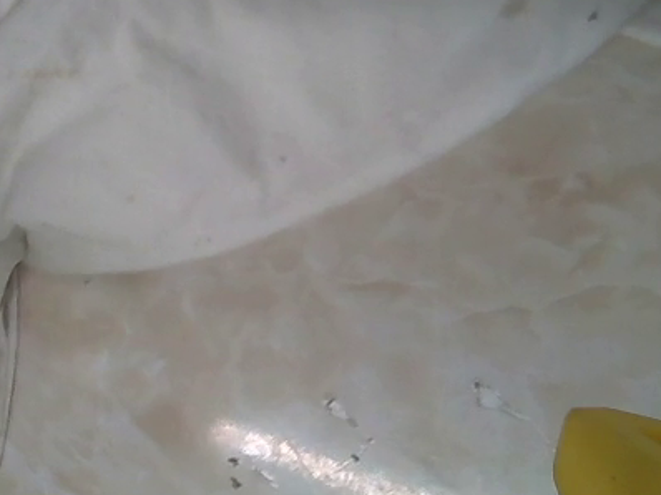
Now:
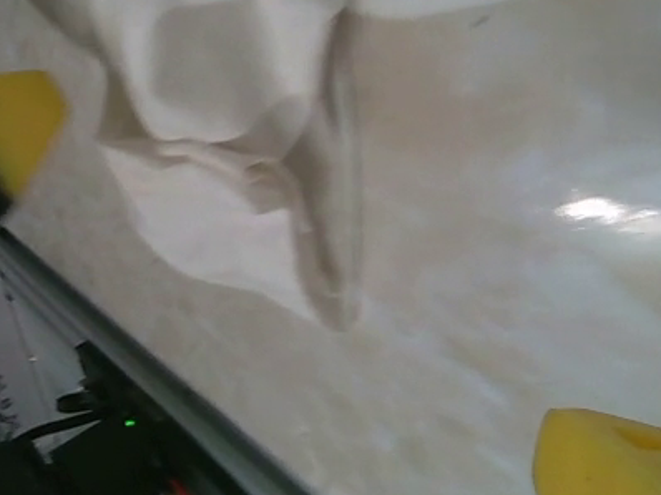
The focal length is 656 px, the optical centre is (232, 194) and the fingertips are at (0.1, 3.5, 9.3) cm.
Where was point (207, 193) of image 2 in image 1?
out of view
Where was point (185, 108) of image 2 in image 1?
out of view
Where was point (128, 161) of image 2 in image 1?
out of view
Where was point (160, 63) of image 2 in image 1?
out of view
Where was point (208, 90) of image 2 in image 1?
out of view
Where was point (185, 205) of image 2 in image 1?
out of view
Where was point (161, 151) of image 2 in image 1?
out of view
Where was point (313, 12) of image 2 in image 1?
[1, 261]
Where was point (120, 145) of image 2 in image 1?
out of view
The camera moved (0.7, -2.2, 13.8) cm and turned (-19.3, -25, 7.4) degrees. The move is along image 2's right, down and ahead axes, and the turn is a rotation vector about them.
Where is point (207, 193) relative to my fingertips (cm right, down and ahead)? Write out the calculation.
Same point in image 1: out of view, so can't triangulate
Estimated depth ≈ 19.4 cm
Right of the camera = (x - centre x) × depth / focal length = (207 - 232) × 19.4 / 656 = -0.7 cm
Down from the camera = (y - centre y) × depth / focal length = (193 - 194) × 19.4 / 656 = 0.0 cm
Offset = (right, down, depth) - fingertips = (-0.7, 0.0, 19.4) - (0.1, 3.5, 9.3) = (-0.8, -3.5, 10.1) cm
Between the fingers? no
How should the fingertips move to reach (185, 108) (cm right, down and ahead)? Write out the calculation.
Same point in image 1: out of view, so can't triangulate
Estimated depth ≈ 17.0 cm
Right of the camera = (x - centre x) × depth / focal length = (185 - 232) × 17.0 / 656 = -1.2 cm
Down from the camera = (y - centre y) × depth / focal length = (108 - 194) × 17.0 / 656 = -2.2 cm
Offset = (right, down, depth) - fingertips = (-1.2, -2.2, 17.0) - (0.1, 3.5, 9.3) = (-1.3, -5.7, 7.7) cm
Between the fingers? no
